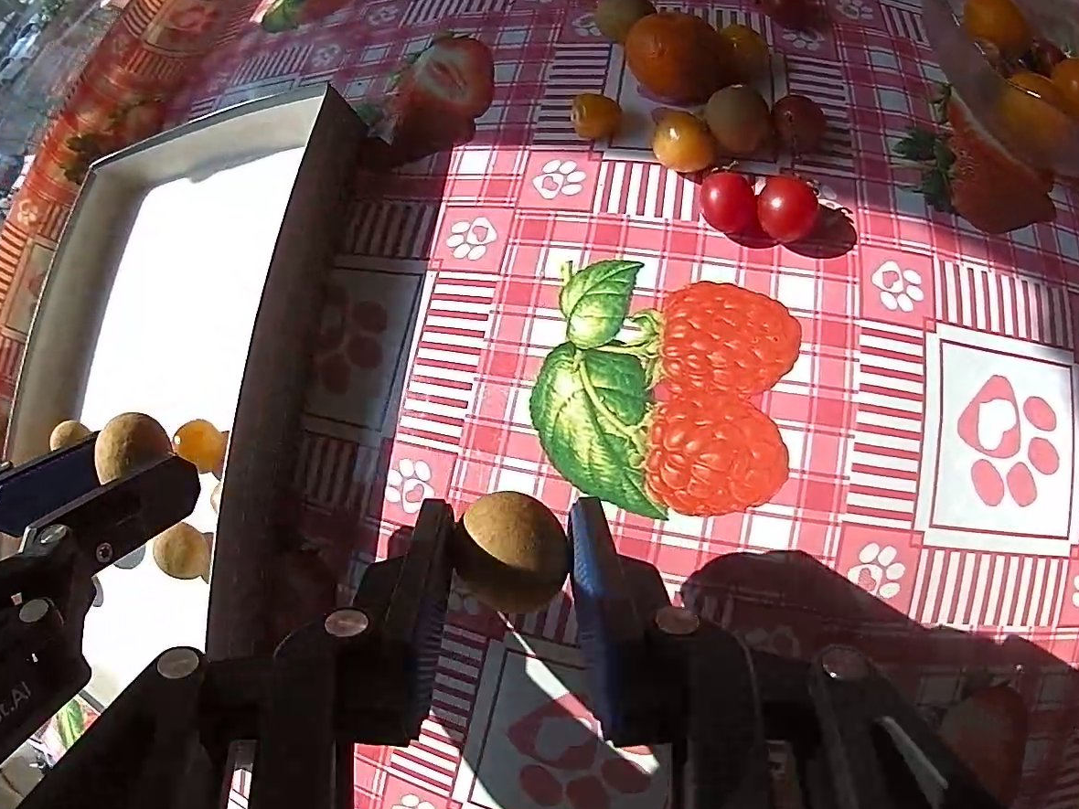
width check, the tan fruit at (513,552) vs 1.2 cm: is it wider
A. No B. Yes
B. Yes
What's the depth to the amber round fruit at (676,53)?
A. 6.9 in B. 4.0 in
A. 6.9 in
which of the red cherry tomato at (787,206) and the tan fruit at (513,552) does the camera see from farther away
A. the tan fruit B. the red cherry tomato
B. the red cherry tomato
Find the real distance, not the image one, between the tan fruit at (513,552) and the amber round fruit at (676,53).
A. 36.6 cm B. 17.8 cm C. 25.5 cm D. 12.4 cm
B. 17.8 cm
